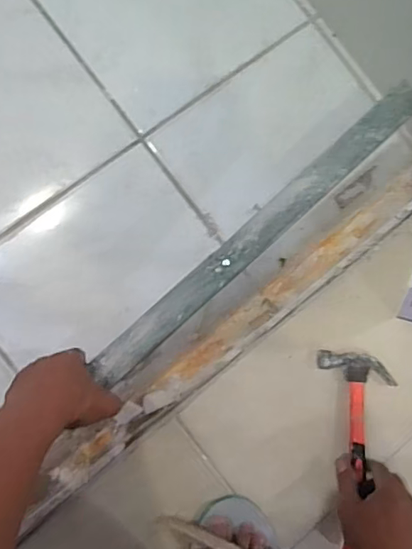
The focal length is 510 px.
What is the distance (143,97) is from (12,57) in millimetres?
172

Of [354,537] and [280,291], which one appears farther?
[280,291]

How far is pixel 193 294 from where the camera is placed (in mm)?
564

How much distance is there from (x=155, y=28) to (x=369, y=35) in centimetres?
29.7

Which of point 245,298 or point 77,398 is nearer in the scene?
point 77,398

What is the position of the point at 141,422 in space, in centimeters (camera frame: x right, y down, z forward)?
(-7.9, 18.4, 64.6)

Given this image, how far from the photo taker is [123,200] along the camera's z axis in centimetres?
67.5

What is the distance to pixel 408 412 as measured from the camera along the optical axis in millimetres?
656

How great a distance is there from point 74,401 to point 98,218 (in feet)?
0.914

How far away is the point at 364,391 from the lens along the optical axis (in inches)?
24.95

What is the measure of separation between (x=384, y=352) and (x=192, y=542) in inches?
13.04

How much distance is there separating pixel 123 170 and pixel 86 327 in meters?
0.209

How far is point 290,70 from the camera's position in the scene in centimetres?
69.0

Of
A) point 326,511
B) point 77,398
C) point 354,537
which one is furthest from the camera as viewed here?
point 326,511

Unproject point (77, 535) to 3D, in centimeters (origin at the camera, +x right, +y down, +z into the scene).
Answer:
(-14.7, 30.0, 61.1)

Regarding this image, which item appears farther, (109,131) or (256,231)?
(109,131)

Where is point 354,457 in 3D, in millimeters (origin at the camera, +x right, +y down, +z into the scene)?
(184, 226, 625)

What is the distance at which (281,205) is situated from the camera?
55.2 centimetres

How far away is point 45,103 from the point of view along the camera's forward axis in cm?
67.0

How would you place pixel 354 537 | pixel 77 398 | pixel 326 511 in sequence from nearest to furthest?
pixel 77 398, pixel 354 537, pixel 326 511

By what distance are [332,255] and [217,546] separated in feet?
1.257

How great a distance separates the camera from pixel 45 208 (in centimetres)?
66.8

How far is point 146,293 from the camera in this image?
0.665 meters
